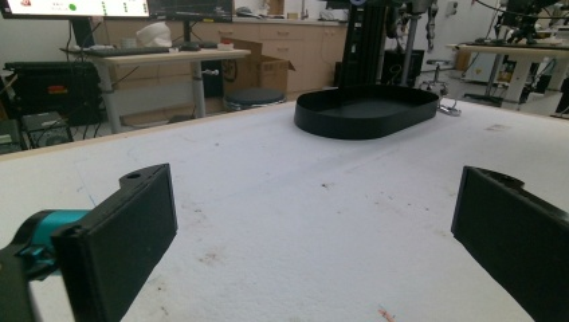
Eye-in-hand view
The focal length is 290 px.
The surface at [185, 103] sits 2.3 m from the camera.
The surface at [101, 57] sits 1.3 m from the camera.
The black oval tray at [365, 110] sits 0.5 m from the camera.
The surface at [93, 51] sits 1.3 m from the camera.
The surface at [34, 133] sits 1.3 m from the camera.
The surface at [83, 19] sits 1.4 m from the camera.
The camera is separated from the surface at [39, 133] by 1.3 m.
